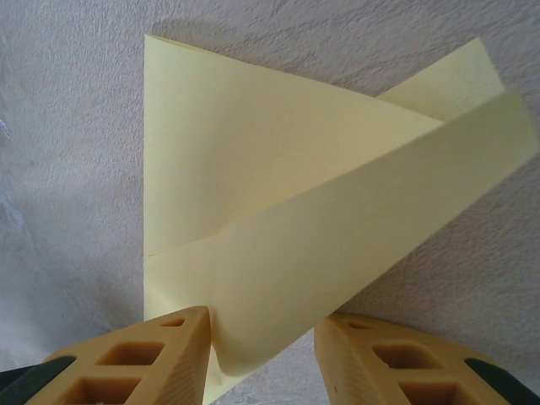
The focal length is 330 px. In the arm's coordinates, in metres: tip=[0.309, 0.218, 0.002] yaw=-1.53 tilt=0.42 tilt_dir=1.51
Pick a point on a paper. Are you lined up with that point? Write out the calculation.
Paper: pixel (291, 186)
Spot straight below the gripper: (270, 320)
Gap right in the image ≈ 0.007 m
Gap up in the image ≈ 0.043 m
Image right, in the arm's axes = (cos(yaw), sin(yaw)) = (cos(-1.53), sin(-1.53)) = (0.041, -0.999)
Image up, in the arm's axes = (-sin(yaw), cos(yaw)) = (0.999, 0.041)
Move = gap right × image right + gap up × image up = 0.007 × (0.041, -0.999) + 0.043 × (0.999, 0.041) = (0.043, -0.005) m
New position = tip + move = (0.309, 0.218) + (0.043, -0.005) = (0.352, 0.213) m
Distance to move = √(0.043² + (-0.005)²) = 0.043 m
Lined up (within 0.02 m)? 0.043 ≥ 0.02, so no
